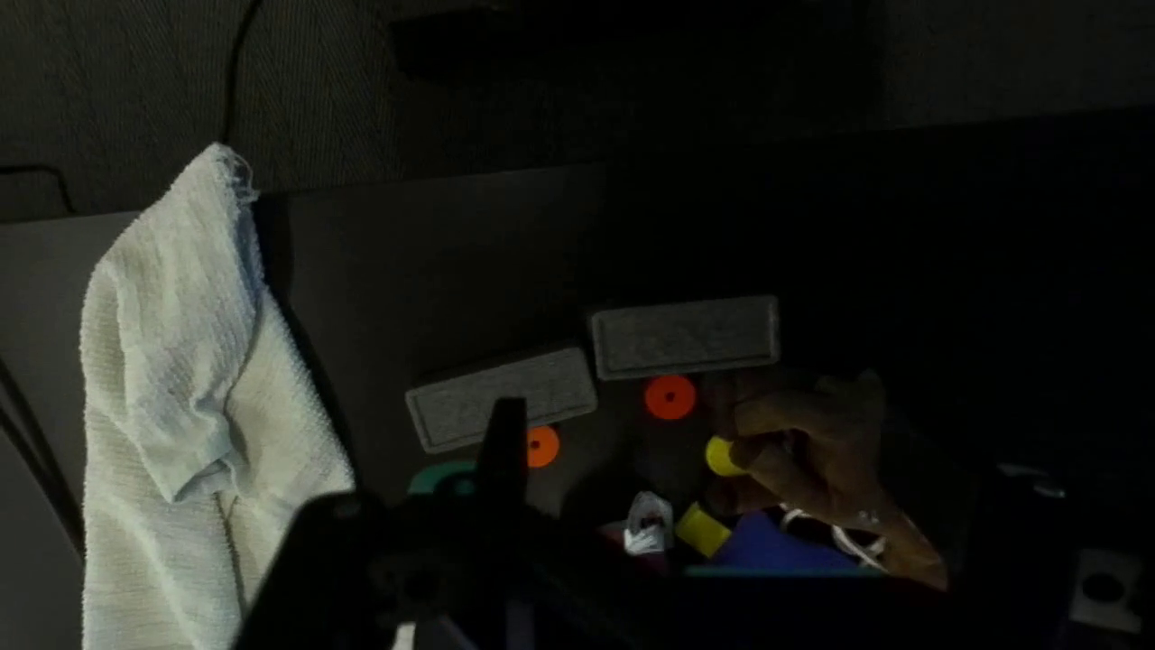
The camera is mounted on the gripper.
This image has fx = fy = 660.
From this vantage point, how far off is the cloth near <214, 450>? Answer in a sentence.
It's roughly 43.8 cm from the lens.
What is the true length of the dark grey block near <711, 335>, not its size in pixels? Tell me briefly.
Estimated 12.2 cm.
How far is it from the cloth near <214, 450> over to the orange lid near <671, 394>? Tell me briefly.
Around 31.2 cm, point to point.
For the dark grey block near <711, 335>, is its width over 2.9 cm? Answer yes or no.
Yes
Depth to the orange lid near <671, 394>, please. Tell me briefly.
Roughly 47.5 cm from the viewpoint.
